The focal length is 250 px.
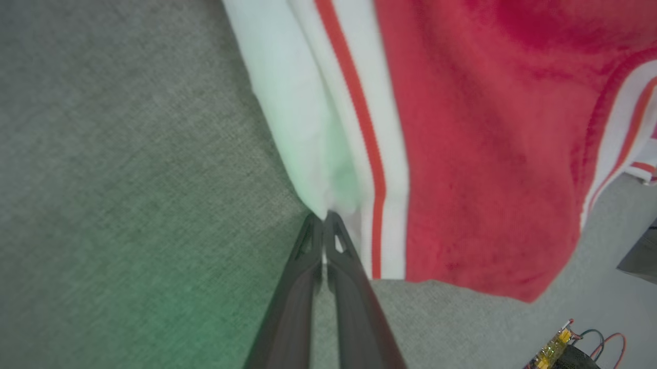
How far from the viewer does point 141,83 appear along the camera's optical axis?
0.254ft

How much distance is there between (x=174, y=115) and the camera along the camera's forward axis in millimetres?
80

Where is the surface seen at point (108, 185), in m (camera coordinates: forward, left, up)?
(0.079, 0.071, -0.003)

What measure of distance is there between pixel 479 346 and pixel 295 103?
0.161 meters

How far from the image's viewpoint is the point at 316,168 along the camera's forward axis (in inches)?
3.58

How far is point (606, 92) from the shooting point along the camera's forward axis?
0.110 meters

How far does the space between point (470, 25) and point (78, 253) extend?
0.515 ft

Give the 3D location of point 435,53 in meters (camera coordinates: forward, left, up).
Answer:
(0.090, -0.039, 0.045)

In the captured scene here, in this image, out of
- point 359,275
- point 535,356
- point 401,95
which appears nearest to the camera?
point 359,275

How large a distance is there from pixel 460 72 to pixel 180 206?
11.1 centimetres

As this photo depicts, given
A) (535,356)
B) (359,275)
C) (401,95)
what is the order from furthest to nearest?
1. (535,356)
2. (401,95)
3. (359,275)

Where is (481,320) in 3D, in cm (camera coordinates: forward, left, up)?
(13.1, -8.2, -7.7)

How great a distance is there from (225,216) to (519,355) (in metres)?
0.190

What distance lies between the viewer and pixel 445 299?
0.119 meters

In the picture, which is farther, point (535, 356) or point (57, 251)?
point (535, 356)

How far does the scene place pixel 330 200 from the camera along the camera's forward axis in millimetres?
95

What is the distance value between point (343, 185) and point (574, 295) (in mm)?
176

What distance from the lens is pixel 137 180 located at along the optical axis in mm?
80

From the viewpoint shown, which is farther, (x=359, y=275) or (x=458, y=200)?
(x=458, y=200)

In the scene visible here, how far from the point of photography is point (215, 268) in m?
0.089

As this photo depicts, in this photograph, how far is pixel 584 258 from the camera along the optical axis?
0.146 meters

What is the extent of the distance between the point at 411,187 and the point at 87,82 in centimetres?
11.6

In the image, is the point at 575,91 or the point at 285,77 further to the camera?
the point at 575,91
